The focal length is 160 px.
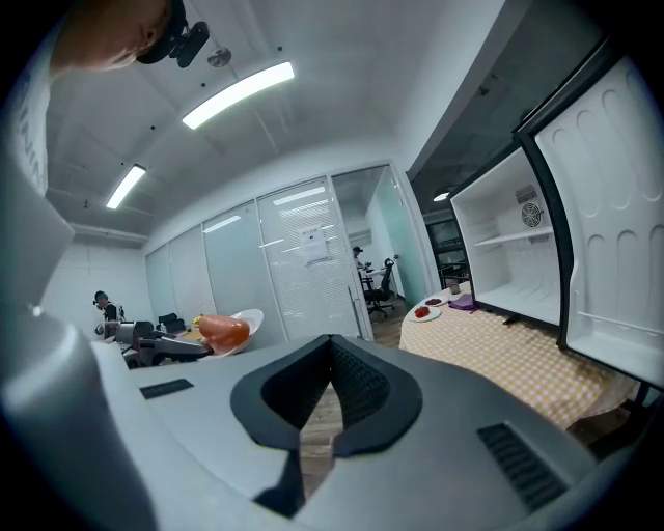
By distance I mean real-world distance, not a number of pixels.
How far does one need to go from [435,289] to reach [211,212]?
3225 mm

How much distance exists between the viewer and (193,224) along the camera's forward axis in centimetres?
194.6

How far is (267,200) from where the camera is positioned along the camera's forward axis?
6.188 feet

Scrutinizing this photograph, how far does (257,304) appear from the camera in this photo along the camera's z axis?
72.39 inches

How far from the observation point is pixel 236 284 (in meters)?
1.87

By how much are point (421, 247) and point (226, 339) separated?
1.97 meters

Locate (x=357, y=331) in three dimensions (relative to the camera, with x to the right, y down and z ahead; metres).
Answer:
(0.282, 0.804, 1.743)

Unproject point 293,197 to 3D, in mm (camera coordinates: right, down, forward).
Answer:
(-504, -819, 1861)

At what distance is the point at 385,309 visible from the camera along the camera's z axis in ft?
8.95

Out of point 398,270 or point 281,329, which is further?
point 398,270

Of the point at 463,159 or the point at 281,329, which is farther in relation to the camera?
the point at 463,159

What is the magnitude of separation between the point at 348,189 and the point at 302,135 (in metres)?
1.04

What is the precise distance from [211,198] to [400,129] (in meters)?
2.79

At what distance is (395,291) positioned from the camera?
3.26 metres

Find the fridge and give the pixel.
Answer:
(519, 271)

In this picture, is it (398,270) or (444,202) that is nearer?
(398,270)

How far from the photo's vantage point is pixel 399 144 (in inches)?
65.65

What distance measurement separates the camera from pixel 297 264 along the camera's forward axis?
5.993 feet
